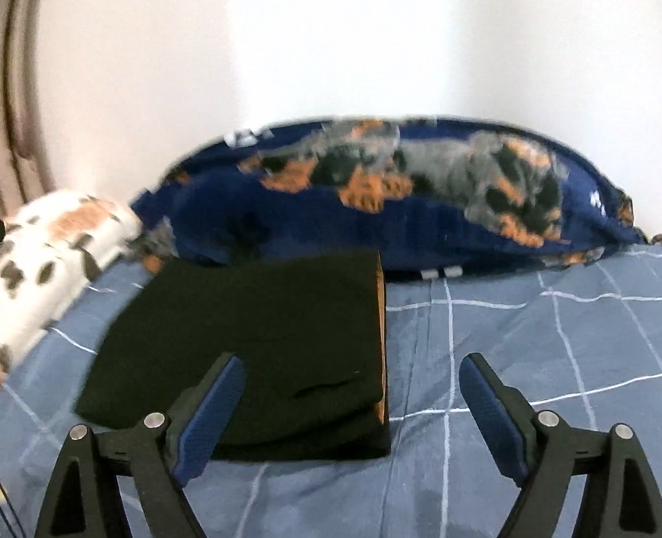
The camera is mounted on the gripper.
the dog blanket at (x=403, y=195) depth (from camera):
30.5 cm
camera depth of the bed at (x=574, y=358):
19.6 cm
farther target (point (x=497, y=153), the pants at (x=266, y=333)):
point (x=497, y=153)
